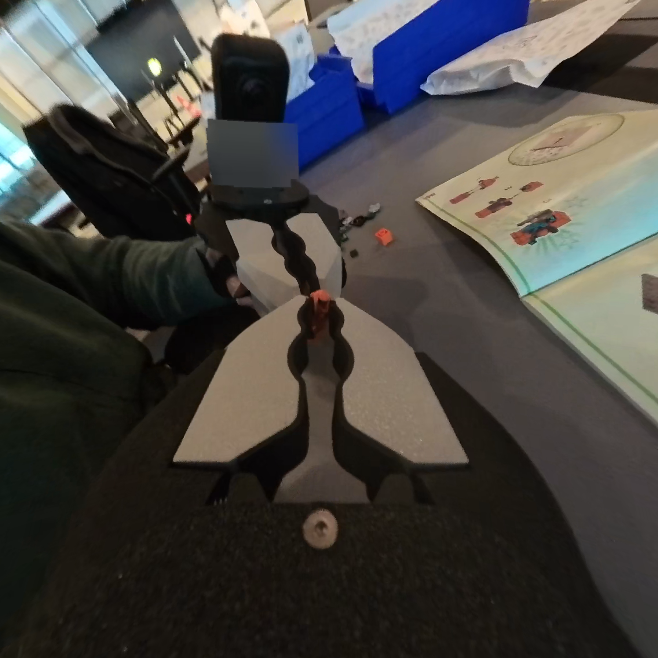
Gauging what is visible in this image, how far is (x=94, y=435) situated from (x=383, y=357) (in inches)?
9.97

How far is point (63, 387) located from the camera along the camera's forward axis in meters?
0.237

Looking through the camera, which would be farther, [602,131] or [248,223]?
[602,131]

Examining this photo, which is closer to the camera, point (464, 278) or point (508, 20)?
point (464, 278)

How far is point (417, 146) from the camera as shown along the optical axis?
41.9 cm

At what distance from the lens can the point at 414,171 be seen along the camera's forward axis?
0.387m

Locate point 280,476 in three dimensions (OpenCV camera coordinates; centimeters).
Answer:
(-1.3, 3.7, 7.6)

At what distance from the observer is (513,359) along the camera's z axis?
0.203 metres

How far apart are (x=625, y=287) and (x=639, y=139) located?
13.0 centimetres

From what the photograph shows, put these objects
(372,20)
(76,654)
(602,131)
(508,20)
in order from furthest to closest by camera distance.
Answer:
(372,20) → (508,20) → (602,131) → (76,654)

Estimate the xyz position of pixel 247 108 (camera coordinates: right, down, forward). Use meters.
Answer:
(-0.052, -0.142, 0.183)

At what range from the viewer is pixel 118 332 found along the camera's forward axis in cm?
32.2

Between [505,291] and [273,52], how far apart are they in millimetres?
224

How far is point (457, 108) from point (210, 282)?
43.6 cm

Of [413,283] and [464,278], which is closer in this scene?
[464,278]

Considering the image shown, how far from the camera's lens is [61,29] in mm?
4418

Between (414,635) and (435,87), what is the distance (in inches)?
24.63

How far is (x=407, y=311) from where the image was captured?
0.263 meters

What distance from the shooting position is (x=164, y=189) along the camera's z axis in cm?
114.3

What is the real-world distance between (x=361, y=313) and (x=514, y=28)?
68.8 cm

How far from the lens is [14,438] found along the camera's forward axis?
18.8cm

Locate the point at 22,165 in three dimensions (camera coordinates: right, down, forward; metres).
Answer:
(-4.977, -2.677, 4.579)

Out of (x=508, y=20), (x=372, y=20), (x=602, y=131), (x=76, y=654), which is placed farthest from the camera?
(x=372, y=20)
